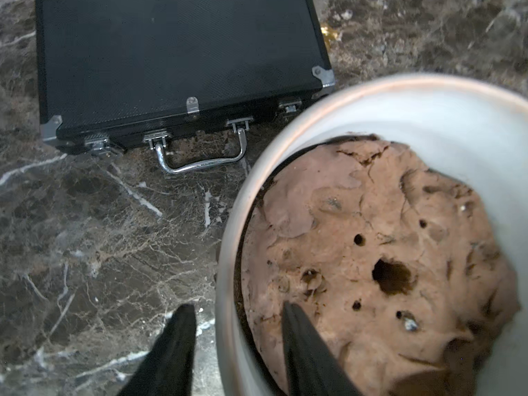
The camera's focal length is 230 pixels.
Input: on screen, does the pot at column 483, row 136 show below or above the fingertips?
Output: above
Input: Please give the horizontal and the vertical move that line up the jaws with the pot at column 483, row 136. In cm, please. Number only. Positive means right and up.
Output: 14.1, 4.9
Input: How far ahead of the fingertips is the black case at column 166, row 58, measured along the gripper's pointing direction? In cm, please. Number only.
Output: 20.6
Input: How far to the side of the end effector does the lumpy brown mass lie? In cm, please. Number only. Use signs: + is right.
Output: 8.7
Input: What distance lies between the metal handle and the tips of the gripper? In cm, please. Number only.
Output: 21.0
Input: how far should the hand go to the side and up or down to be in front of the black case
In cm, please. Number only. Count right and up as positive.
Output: -7.4, 8.5
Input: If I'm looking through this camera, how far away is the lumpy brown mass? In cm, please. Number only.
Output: 15.3
